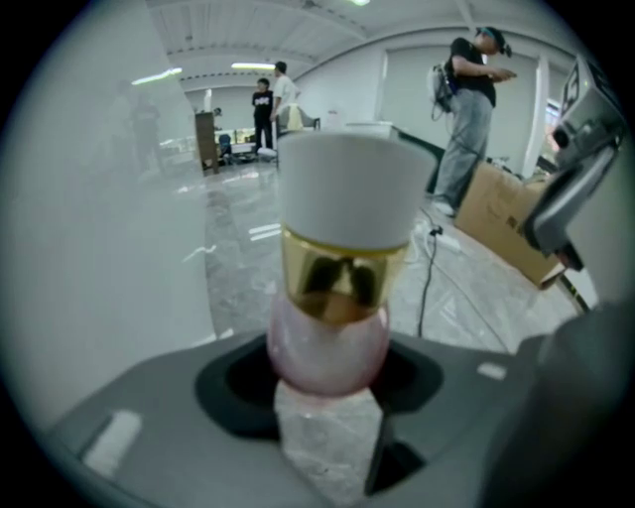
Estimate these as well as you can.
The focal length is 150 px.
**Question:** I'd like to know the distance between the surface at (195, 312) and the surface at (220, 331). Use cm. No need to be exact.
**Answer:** I get 7 cm.

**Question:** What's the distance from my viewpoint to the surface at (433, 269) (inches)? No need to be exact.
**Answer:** Roughly 17 in.

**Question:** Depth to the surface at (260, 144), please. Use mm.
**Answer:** The camera is 2462 mm from the surface at (260, 144).

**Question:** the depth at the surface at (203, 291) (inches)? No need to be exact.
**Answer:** I'd estimate 11 in.

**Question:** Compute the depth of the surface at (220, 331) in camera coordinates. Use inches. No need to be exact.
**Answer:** 10 in or so.

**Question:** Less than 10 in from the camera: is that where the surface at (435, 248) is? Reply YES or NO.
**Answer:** NO

